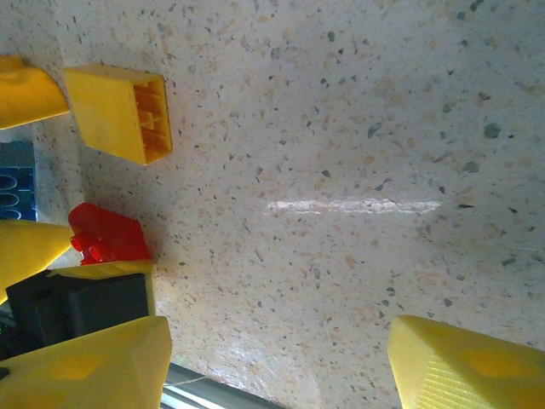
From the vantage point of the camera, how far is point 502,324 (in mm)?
103

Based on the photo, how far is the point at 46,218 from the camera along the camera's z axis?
238mm

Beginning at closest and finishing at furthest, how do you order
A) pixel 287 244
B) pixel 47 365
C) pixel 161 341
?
pixel 47 365, pixel 161 341, pixel 287 244

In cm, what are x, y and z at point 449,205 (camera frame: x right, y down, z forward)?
(5.0, -0.1, 9.4)

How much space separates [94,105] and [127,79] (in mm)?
22

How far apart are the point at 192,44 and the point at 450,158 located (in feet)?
0.291

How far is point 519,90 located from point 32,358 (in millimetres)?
119

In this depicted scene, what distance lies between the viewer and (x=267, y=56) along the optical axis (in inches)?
3.96

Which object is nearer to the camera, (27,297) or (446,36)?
(446,36)

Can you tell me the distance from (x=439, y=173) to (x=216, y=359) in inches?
6.97

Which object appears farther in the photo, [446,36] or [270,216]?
[270,216]

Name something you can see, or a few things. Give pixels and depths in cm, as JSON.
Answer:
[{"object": "red lego", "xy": [106, 234], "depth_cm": 17.9}, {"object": "yellow lego", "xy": [119, 110], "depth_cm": 12.1}]

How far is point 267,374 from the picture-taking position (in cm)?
18.7

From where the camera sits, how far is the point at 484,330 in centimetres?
10.7

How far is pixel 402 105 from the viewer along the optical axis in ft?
0.290

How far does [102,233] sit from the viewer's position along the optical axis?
0.180 metres

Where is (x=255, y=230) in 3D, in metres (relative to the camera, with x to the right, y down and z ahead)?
(-0.007, 0.009, 0.138)

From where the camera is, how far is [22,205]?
21.0 cm
